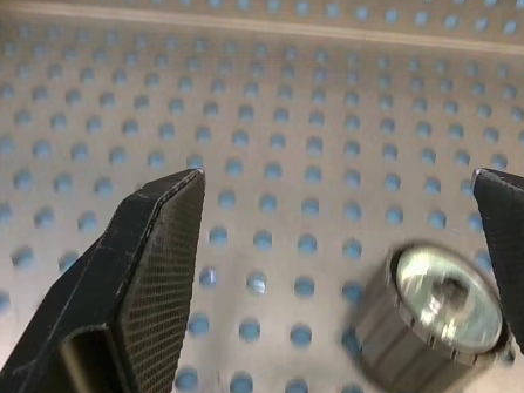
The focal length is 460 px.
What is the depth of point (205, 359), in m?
0.13
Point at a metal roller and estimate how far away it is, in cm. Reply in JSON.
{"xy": [429, 327], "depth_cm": 11.4}
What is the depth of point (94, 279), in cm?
6.3
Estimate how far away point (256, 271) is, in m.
0.15
